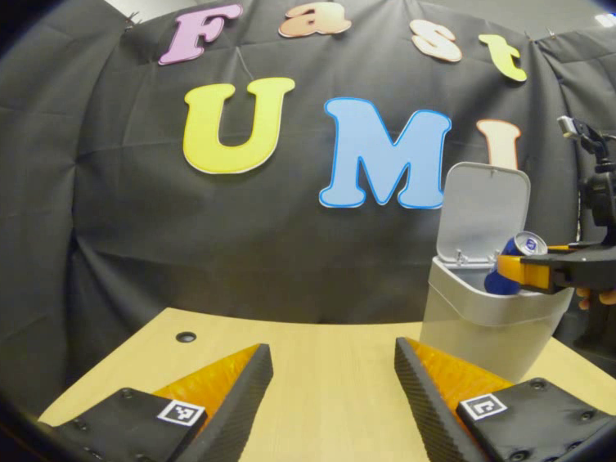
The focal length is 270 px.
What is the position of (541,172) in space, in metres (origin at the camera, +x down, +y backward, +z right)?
(-0.269, -0.720, 0.940)

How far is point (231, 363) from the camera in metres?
0.12

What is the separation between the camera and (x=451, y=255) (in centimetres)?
49.1

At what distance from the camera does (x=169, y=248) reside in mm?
739

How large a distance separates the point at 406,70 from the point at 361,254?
2.329 feet

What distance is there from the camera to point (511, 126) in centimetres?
70.4

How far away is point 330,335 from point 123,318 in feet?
2.70

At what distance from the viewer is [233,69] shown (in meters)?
0.65

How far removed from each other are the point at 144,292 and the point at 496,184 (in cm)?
109.6

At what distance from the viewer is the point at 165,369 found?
490 millimetres

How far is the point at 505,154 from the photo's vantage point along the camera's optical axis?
0.73 m

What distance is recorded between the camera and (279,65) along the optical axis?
670mm

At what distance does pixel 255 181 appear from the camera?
0.70 metres

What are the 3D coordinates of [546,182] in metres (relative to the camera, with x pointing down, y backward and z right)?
(-0.225, -0.720, 0.974)

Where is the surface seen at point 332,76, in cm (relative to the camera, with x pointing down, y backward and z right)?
(-54.5, -67.8, 6.7)

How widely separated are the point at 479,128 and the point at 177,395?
103.6 centimetres

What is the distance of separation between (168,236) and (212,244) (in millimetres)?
151

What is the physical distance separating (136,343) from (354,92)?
3.497 ft
